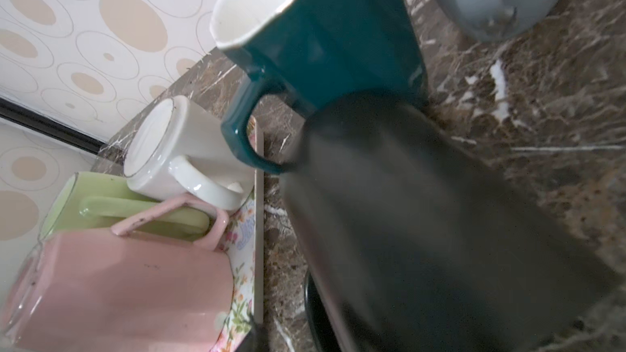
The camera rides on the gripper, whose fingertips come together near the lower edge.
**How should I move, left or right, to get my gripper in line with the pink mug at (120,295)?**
left

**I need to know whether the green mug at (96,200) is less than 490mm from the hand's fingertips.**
yes

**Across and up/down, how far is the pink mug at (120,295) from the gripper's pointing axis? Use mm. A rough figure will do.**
left: 124mm, then down: 40mm

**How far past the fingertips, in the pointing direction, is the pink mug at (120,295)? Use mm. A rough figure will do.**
roughly 52mm

